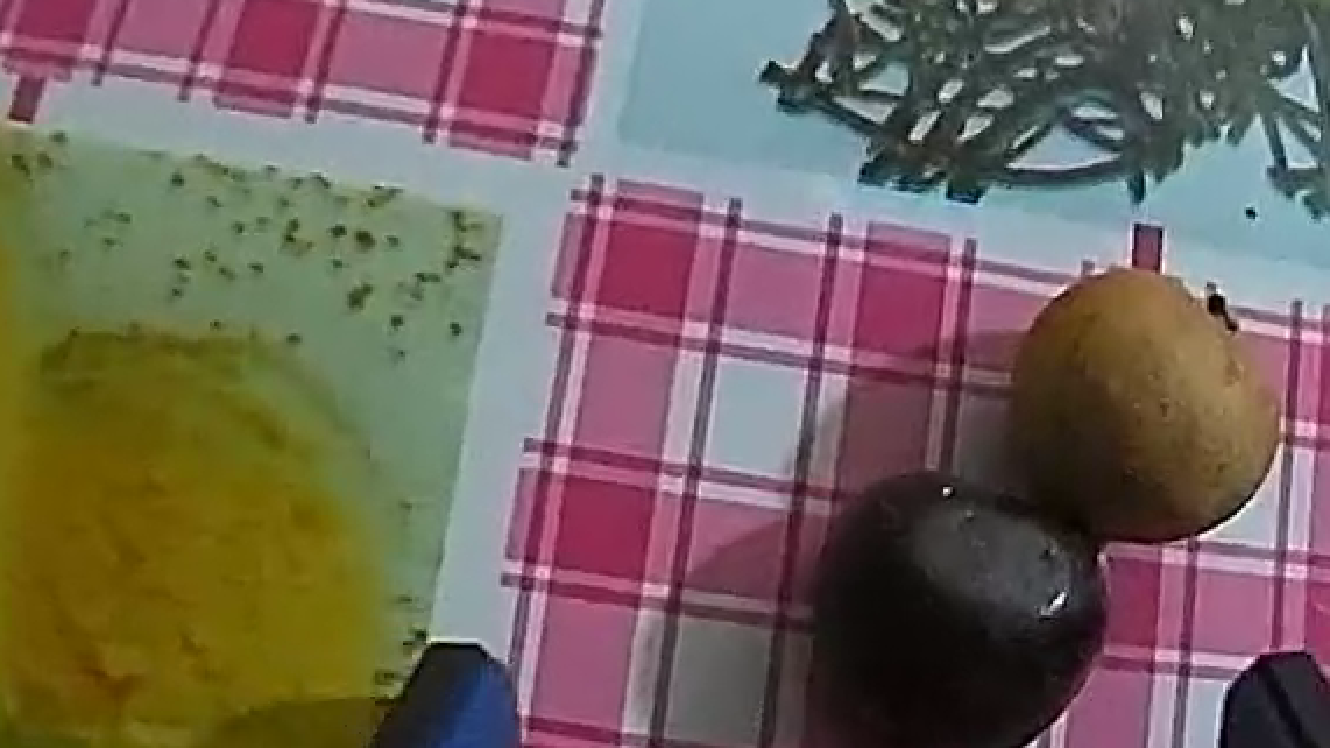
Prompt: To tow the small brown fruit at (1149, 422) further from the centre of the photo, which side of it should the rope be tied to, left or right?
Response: Right

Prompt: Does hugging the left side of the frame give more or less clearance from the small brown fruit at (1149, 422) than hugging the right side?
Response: More

